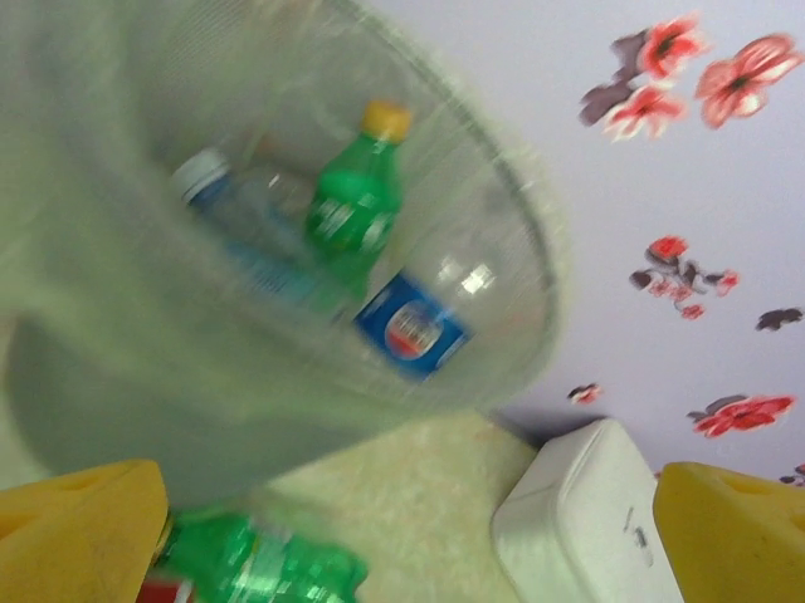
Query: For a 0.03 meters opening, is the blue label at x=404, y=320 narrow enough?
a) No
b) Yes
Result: a) No
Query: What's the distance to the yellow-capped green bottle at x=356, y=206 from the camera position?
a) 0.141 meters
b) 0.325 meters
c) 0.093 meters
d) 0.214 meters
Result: b) 0.325 meters
